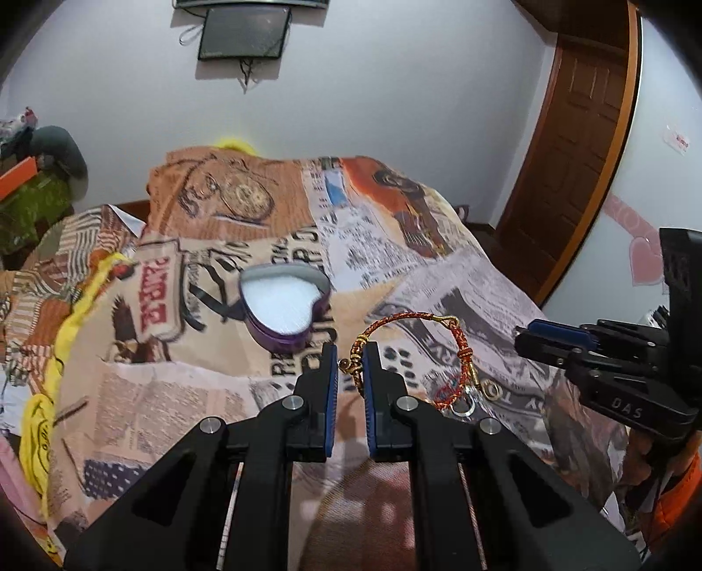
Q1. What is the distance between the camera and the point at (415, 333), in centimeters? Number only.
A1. 25.0

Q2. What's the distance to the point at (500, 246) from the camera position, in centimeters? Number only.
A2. 203.6

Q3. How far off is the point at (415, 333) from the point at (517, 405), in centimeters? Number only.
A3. 12.2

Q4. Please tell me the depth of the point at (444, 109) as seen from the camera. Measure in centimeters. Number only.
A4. 135.6

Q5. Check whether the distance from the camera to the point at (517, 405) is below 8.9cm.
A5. No.

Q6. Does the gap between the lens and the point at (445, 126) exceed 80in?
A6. No.

